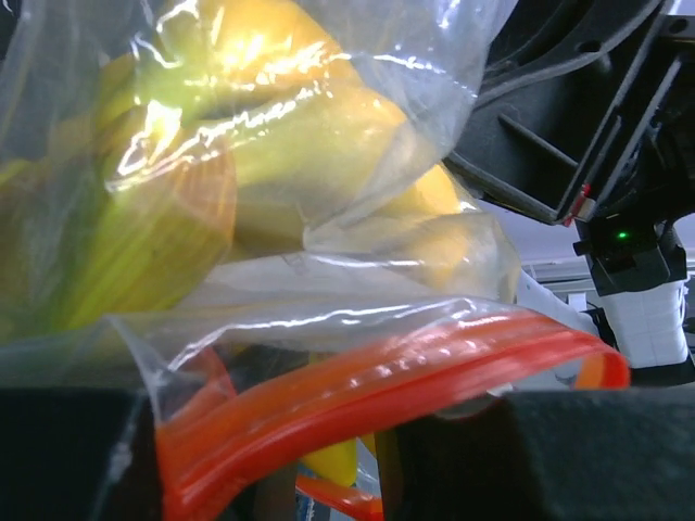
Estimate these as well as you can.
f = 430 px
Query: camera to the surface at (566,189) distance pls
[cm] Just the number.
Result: 16.3
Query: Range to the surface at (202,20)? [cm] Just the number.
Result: 8.5
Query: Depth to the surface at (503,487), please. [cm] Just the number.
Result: 3.8
